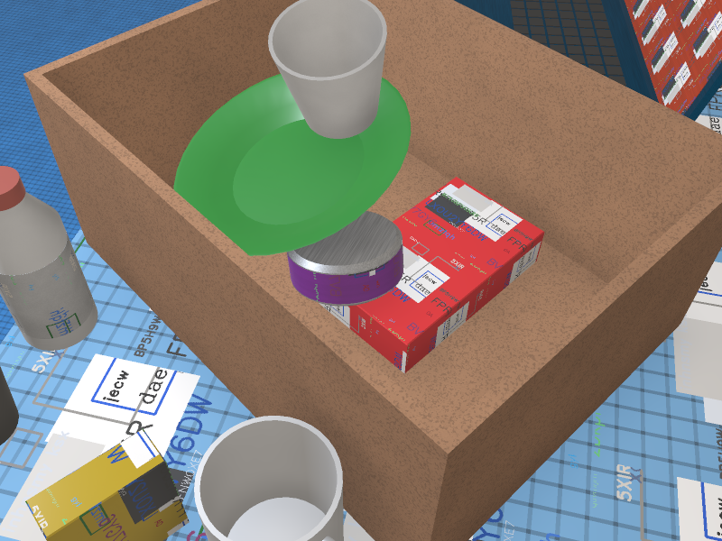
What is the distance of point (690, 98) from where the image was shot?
70.3cm

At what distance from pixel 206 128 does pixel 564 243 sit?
0.316 metres

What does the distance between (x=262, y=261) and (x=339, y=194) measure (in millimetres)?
112

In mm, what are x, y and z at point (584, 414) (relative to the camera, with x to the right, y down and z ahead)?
(155, 100, 520)

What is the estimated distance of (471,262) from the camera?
586 mm

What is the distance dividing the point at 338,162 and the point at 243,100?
0.115m

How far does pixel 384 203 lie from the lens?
683 mm

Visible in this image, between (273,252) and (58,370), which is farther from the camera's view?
(58,370)

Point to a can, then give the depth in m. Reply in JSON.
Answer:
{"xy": [350, 263], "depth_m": 0.515}

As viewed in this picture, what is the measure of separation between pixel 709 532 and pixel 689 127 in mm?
263

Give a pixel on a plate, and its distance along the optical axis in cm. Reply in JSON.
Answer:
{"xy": [288, 169], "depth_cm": 59.2}

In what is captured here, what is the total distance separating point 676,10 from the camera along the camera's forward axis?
0.768 m

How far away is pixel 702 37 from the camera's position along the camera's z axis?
706mm

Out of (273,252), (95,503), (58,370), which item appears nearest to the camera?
(95,503)

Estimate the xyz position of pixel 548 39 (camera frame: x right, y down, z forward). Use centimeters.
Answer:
(21.4, -26.4, 85.6)

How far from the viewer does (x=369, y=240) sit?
538mm

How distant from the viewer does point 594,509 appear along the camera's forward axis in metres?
0.493

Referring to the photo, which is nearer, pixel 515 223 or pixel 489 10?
pixel 515 223

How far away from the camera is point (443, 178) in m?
0.707
